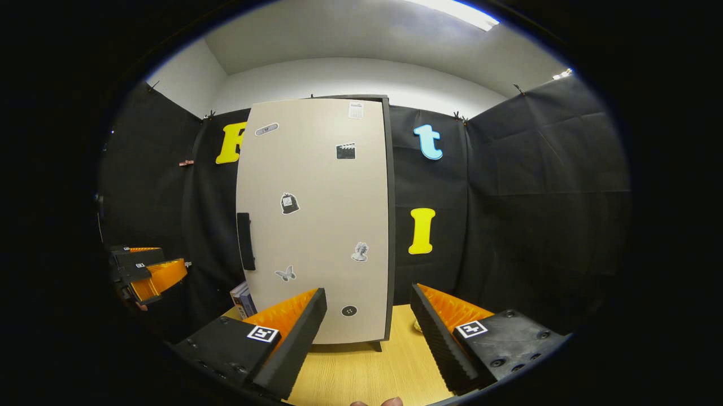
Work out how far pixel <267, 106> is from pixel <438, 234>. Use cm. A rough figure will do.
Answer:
98
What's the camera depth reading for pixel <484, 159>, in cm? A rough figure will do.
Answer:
79
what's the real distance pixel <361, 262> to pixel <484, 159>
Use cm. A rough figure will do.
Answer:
90
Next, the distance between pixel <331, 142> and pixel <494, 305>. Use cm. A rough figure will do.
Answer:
107
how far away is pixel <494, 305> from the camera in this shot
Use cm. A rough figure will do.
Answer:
61
